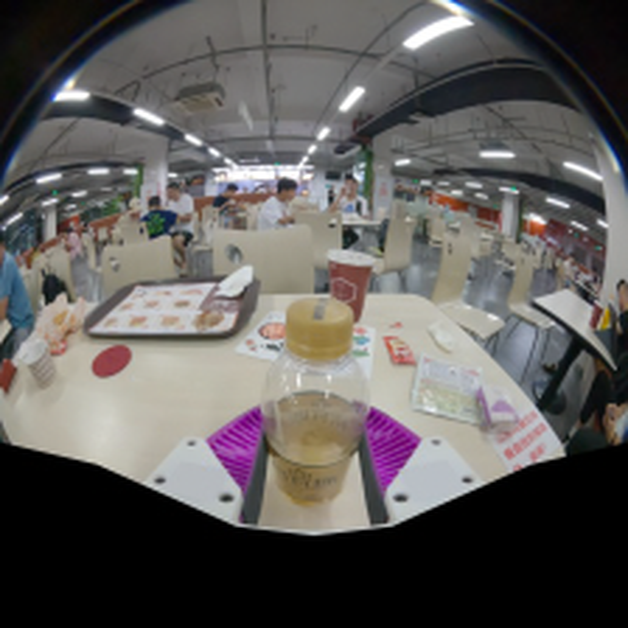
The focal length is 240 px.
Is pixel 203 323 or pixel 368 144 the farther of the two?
pixel 368 144

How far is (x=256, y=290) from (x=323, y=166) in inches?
308.89

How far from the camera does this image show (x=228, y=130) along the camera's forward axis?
4971mm

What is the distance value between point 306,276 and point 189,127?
6.304 m

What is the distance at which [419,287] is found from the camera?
10.171ft

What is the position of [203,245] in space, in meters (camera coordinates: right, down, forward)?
(-1.375, -0.824, 2.701)

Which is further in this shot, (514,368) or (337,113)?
(337,113)

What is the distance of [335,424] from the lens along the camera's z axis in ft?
0.305

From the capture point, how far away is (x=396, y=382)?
0.321 m

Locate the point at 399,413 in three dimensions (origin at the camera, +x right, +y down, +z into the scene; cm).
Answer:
(10.2, 12.3, 26.9)

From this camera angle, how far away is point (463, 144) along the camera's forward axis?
413.1cm

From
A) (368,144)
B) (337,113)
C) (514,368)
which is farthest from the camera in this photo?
(368,144)

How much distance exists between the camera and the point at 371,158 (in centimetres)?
574.1

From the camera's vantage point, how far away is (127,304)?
48.7 cm

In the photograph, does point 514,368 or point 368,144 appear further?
point 368,144

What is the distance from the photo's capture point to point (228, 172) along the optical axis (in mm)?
6327

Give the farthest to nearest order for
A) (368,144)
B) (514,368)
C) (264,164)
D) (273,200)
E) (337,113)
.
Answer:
(264,164) > (368,144) > (337,113) > (273,200) > (514,368)

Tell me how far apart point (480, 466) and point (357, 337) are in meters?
0.296

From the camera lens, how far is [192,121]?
384.3cm

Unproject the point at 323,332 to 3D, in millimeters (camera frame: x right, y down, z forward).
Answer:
(3, 7, 89)

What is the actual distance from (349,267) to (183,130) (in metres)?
5.824

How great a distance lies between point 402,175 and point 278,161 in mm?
3947

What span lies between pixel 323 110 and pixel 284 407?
6.488 m
